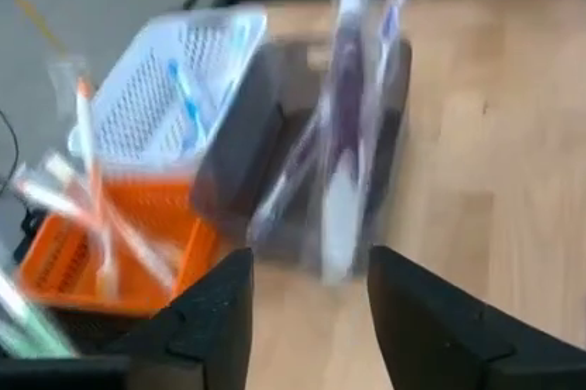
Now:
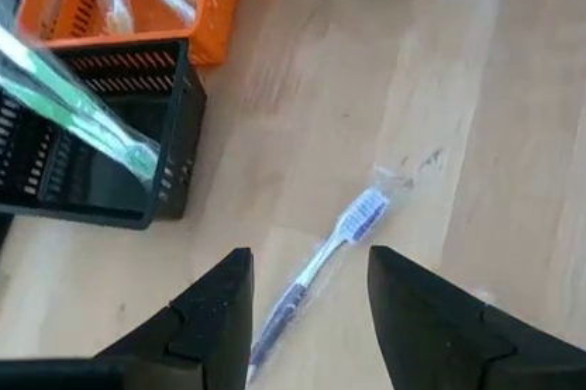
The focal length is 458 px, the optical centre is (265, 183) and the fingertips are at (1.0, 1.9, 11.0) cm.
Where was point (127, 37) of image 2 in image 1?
[112, 304]
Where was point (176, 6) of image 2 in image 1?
[157, 275]
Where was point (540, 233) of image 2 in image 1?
out of view
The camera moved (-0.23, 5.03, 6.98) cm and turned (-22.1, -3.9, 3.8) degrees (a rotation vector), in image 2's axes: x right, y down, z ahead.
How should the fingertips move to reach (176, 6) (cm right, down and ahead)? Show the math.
Match in image 1: (157, 275)
Lens distortion: small
With the camera's turn undone = (157, 275) rotated by (22.1, 3.9, -3.8) degrees = (191, 102)
Disparity in y = 102 - 6 = 96 px
Pixels from centre = 102 - 183 = -81 px
Depth = (focal length * move down - pixels from centre * move ahead) / disparity = (458 * 5.03 - (-81) * 6.98) / 96 = (2303.74 - (-565.38)) / 96 = 2869.12 / 96 = 29.9 cm
Right of the camera = (x - centre x) * depth / focal length = (176 - 265) * 29.9 / 458 = -5.8 cm
Down from the camera = (y - centre y) * depth / focal length = (6 - 183) * 29.9 / 458 = -11.6 cm
Offset = (right, down, depth) - fingertips = (-5.8, -11.6, 29.9) - (1.0, 1.9, 11.0) = (-6.8, -13.5, 18.9) cm
Would closing now pinch that exact spot? no
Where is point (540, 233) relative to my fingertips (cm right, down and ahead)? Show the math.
Match in image 1: out of view, so can't triangulate
Depth by eye ~ 21.3 cm
Right of the camera = (x - centre x) * depth / focal length = (540 - 265) * 21.3 / 458 = 12.8 cm
Down from the camera = (y - centre y) * depth / focal length = (233 - 183) * 21.3 / 458 = 2.3 cm
Offset = (right, down, depth) - fingertips = (12.8, 2.3, 21.3) - (1.0, 1.9, 11.0) = (11.8, 0.4, 10.3) cm
Would closing now pinch that exact spot? no
